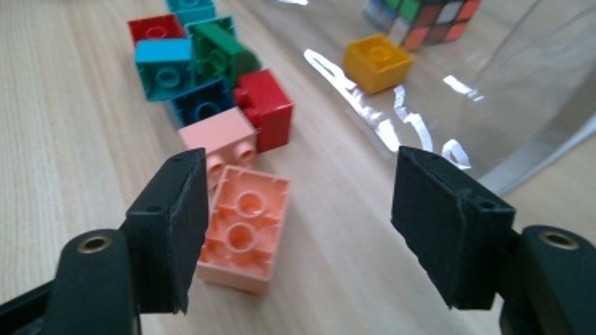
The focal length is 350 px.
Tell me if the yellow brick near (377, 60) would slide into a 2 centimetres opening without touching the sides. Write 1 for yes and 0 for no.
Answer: 0
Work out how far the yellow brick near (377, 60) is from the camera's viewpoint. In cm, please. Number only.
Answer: 22.3
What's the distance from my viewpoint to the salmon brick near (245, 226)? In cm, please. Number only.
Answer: 14.6
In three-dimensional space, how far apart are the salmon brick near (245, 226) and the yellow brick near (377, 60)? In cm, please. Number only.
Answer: 14.1
